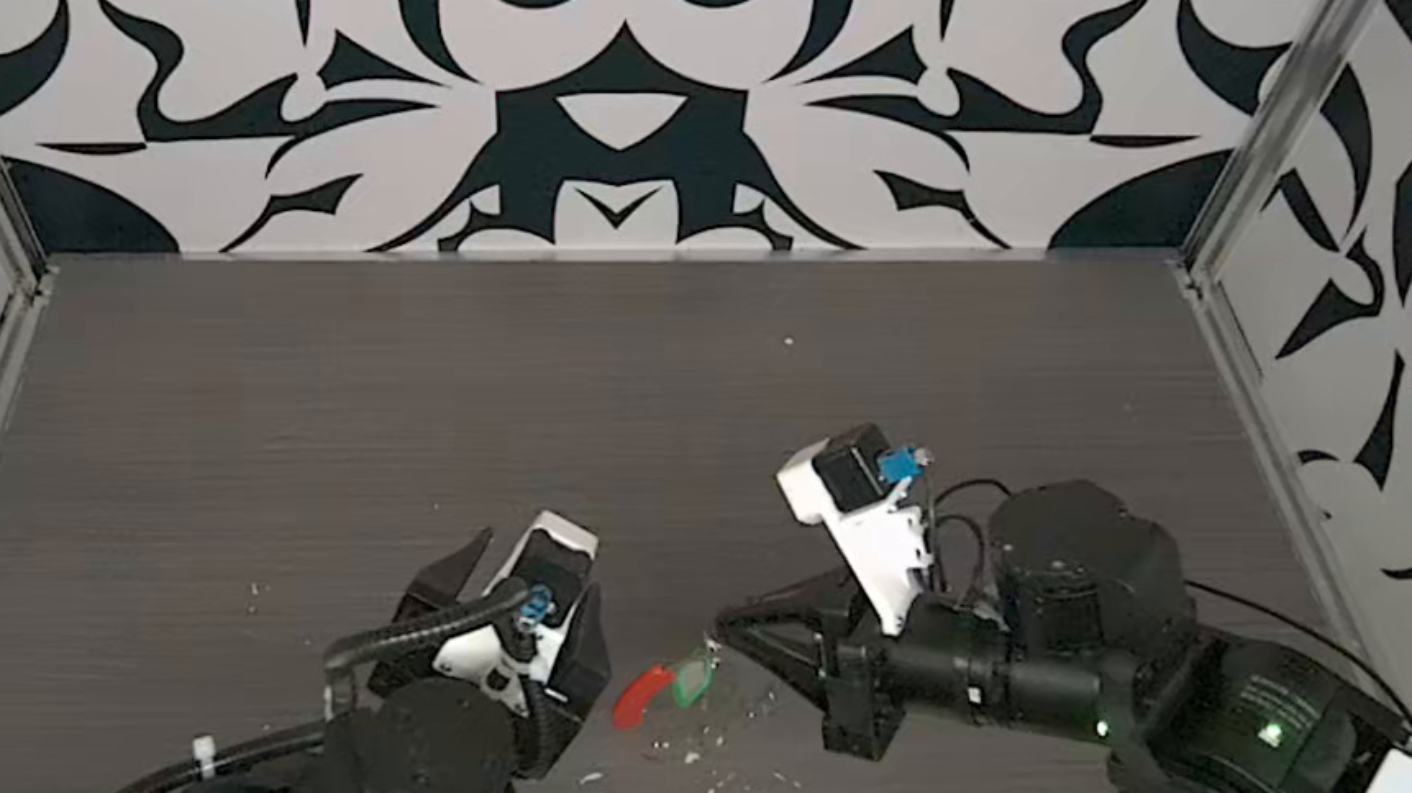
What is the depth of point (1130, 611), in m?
0.49
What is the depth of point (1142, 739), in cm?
50.7
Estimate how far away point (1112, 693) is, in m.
0.50
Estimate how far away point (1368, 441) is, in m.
1.03
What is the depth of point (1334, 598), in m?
1.04
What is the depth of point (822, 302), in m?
1.25
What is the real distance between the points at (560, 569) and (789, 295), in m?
0.78
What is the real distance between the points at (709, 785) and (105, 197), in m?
0.80
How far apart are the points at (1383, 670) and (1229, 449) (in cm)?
21.6
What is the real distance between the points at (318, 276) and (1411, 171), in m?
0.96
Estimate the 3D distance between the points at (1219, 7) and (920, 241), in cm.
33.4
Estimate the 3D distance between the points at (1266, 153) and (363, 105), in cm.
83.4
